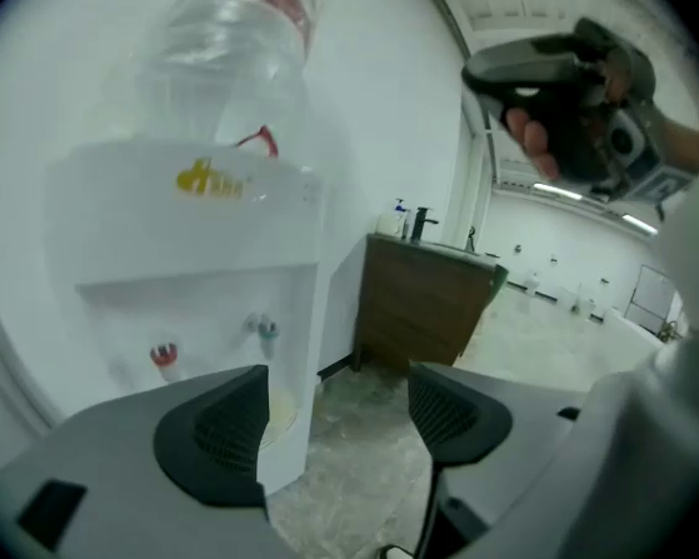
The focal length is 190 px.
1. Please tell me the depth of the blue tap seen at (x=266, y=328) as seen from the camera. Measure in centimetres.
23.2
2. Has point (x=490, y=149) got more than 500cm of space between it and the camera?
No.
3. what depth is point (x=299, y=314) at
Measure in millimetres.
266
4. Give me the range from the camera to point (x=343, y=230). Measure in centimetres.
66.7
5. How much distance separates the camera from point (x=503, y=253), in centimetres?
405.3
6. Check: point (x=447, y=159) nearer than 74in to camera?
Yes.
